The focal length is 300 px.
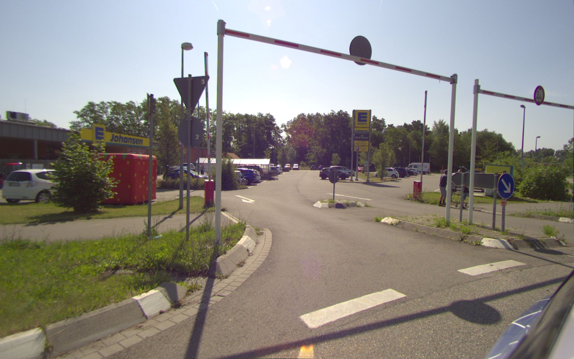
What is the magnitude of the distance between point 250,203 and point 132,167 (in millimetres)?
5390

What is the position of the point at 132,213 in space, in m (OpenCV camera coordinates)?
(-4.93, 1.17, 9.69)

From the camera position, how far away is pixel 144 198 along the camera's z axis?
14.0 metres

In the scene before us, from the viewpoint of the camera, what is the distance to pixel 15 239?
17.7 ft

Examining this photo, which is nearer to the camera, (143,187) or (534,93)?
(534,93)

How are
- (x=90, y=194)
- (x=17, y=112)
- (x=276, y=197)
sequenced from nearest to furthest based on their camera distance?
1. (x=90, y=194)
2. (x=276, y=197)
3. (x=17, y=112)

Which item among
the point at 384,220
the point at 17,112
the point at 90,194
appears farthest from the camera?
the point at 17,112

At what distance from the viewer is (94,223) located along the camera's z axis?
8036mm

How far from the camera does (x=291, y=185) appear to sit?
27.8m

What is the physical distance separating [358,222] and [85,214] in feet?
27.8

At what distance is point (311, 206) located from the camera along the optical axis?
41.4ft

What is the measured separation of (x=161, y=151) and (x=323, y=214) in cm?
1840

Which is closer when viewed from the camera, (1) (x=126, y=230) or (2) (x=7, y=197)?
(1) (x=126, y=230)

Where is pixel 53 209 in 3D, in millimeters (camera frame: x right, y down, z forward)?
(-8207, 1164, 10602)

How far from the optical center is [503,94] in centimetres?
851

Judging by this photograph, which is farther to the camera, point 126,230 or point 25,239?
point 126,230

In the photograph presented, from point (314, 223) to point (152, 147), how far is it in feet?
15.4

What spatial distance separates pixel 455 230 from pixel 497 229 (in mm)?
1171

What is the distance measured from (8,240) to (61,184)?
4.57 meters

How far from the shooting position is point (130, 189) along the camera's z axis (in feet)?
42.9

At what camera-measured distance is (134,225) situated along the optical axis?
7751 millimetres

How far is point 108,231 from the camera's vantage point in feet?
22.0

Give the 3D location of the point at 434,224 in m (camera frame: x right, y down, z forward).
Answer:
(3.99, 1.23, 7.84)
